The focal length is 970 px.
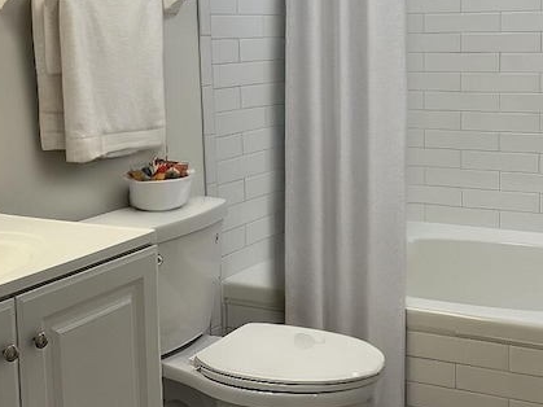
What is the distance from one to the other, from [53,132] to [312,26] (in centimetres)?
101

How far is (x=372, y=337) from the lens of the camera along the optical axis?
296 cm

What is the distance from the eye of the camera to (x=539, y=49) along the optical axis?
3.45 meters

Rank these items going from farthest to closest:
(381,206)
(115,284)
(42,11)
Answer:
(381,206)
(42,11)
(115,284)

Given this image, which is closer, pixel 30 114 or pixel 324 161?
pixel 30 114

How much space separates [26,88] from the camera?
2.36 m

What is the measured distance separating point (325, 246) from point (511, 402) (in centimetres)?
75

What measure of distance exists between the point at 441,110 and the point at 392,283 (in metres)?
0.99

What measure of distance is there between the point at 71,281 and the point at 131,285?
196 millimetres

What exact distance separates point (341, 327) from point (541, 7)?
1.36 metres

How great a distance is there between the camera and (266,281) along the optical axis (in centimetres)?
319

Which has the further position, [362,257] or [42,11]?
[362,257]

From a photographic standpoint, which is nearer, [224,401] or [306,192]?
[224,401]

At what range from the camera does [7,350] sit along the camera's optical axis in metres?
1.64

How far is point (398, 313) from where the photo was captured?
2906 mm

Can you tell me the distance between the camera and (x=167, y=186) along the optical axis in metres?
2.57

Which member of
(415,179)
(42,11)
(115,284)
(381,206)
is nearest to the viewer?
(115,284)

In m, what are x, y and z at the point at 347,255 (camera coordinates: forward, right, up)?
(3.03, 0.24, -0.16)

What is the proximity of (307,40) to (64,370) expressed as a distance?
1.59m

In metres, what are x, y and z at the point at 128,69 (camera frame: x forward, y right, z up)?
(2.52, -0.37, 0.35)

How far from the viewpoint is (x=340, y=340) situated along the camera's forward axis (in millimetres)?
2544

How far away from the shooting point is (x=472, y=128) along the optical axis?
362 cm

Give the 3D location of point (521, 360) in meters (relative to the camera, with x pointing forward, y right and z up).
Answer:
(2.73, 0.71, -0.45)
